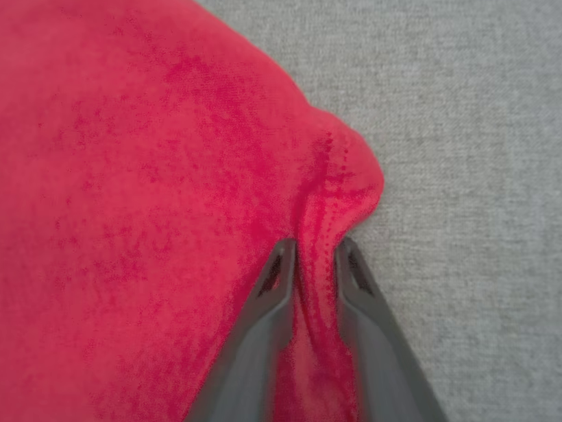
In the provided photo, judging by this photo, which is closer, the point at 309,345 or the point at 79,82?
the point at 309,345

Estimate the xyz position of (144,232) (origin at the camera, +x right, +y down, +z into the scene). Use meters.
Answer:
(-0.040, 0.007, 0.102)

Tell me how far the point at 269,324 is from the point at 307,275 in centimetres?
2.3

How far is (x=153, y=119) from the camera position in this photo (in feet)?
0.360

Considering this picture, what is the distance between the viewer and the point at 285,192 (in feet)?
0.323

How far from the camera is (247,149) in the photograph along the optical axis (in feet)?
0.335

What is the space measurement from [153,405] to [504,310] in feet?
0.313

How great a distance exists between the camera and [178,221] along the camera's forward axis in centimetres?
10.2

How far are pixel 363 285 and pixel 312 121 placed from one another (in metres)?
0.047

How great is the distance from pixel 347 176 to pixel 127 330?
75 millimetres

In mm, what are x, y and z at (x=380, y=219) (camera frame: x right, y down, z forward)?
(29, 3, 97)

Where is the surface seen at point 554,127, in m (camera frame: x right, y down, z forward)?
(0.084, -0.026, 0.098)

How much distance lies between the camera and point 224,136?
104 millimetres

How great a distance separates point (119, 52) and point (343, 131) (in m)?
0.078

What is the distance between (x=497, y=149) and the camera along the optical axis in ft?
0.323

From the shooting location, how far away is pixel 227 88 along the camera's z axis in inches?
4.09

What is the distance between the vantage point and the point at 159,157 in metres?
0.107

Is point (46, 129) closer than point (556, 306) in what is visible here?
No

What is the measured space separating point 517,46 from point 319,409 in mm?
130

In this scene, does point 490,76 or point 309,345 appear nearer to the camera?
point 309,345

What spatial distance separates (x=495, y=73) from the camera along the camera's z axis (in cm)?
10.8
